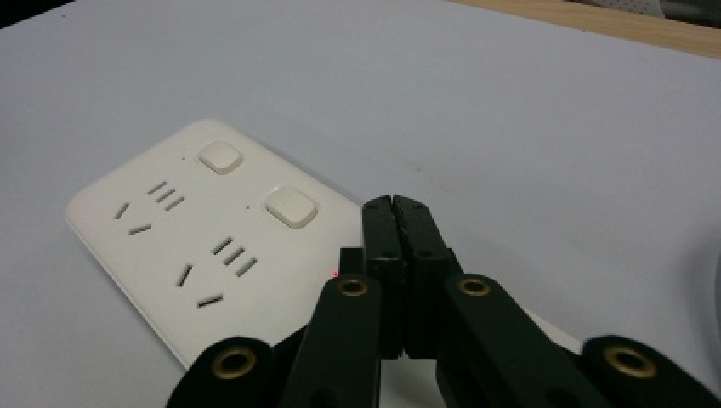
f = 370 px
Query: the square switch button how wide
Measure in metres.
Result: 0.012 m
